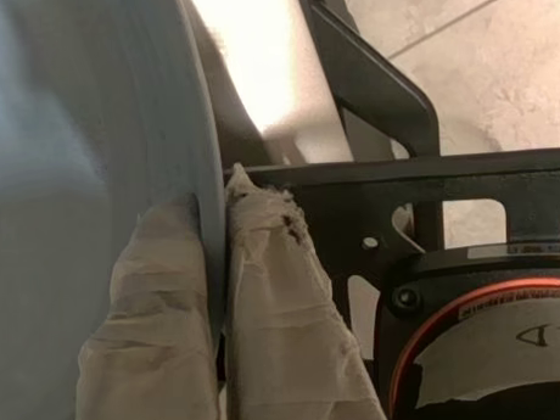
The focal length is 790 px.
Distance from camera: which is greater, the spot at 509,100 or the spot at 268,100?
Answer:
The spot at 509,100.
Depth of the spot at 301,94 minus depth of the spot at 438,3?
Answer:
-19.6 centimetres.
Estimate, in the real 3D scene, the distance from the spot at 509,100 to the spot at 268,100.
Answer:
28.9 centimetres.
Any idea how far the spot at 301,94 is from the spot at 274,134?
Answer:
2.8 centimetres.
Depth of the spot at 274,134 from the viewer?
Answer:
47.3 centimetres.
